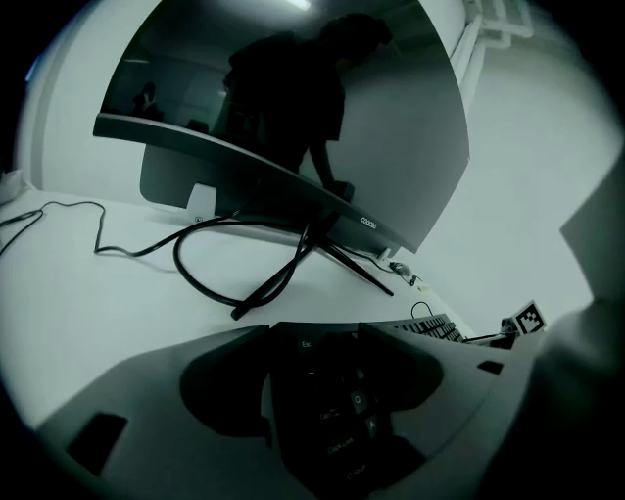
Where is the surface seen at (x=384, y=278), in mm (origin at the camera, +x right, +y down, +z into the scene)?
(203, 82, 390)

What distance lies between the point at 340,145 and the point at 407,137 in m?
0.116

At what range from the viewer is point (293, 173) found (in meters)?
0.127

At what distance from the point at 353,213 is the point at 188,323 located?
207mm

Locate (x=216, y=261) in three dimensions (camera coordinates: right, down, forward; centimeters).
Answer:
(-10.9, 1.3, 15.3)

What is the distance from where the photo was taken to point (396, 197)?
0.215 metres

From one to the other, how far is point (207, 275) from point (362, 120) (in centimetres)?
22.5

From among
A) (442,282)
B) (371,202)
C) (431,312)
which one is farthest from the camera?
(442,282)

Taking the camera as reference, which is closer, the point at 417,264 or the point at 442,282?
the point at 442,282

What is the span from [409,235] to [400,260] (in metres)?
0.568

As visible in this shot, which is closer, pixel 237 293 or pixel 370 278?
pixel 237 293

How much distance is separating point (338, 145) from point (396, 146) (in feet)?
0.311

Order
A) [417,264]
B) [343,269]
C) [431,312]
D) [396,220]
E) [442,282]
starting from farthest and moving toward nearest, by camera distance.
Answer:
[417,264] > [442,282] > [431,312] > [343,269] > [396,220]

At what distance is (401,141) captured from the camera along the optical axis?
15.5cm

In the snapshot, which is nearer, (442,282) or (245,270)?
(245,270)

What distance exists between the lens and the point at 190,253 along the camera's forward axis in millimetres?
139

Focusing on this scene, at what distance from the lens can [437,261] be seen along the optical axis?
65.0 centimetres

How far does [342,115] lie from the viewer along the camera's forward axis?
4.36 inches

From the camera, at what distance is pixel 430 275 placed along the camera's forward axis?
0.667 meters

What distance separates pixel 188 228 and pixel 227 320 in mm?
125

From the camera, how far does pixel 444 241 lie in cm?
63.3

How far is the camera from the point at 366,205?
0.639ft

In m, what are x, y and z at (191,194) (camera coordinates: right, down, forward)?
(-0.169, -0.078, 0.168)
